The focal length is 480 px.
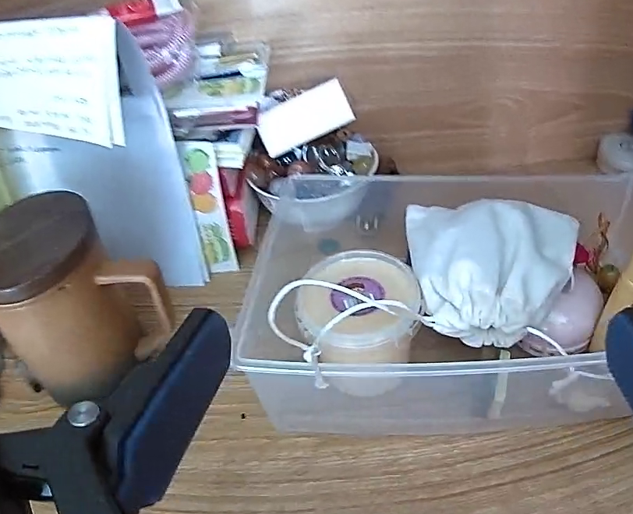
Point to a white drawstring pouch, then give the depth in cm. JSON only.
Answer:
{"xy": [489, 269], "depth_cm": 23.2}

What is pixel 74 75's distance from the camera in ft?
0.732

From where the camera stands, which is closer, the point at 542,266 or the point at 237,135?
the point at 542,266

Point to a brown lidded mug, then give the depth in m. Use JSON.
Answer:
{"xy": [46, 291], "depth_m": 0.218}

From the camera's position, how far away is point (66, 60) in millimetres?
219

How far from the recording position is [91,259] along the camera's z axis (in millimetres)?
243

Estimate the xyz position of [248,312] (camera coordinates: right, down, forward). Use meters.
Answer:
(-0.035, 0.029, 0.244)

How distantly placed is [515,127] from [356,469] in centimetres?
35.2

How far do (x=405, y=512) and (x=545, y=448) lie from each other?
86 mm

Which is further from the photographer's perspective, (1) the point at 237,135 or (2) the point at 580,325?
(1) the point at 237,135

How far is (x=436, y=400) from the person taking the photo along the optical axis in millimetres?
221

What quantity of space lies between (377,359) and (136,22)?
0.915ft

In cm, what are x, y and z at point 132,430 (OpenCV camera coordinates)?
(-3.3, 3.1, 7.6)

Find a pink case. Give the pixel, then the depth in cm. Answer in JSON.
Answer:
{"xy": [573, 310], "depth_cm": 25.2}

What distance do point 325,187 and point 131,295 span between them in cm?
15.4

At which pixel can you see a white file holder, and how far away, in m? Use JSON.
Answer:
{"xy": [137, 174], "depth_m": 0.314}

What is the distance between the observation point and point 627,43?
36.2cm

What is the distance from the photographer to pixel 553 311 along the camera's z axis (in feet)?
0.838

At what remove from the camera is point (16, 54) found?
22.4 cm

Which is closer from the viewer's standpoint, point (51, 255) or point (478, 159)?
point (51, 255)

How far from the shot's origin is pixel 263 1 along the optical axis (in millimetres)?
355

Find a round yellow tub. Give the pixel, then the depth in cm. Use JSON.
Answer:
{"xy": [360, 306], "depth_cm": 24.8}
